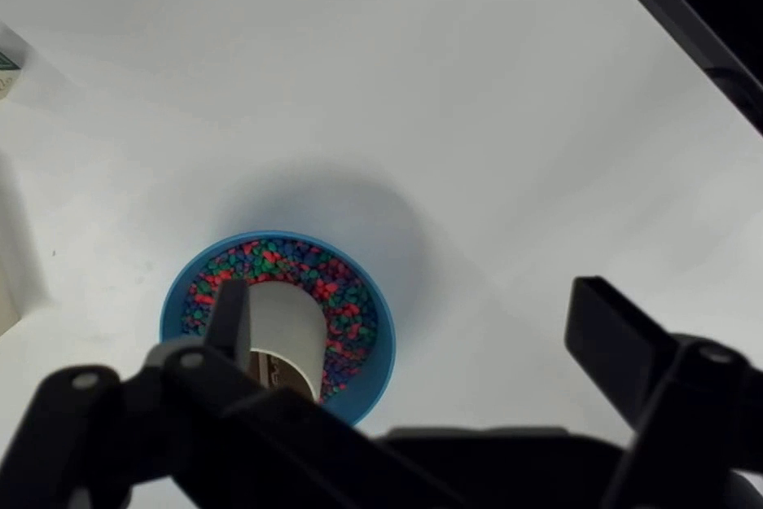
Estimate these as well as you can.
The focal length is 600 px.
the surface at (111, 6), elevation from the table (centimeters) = 0
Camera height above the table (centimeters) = 46
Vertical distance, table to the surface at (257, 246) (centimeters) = 5
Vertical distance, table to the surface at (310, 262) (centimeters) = 5
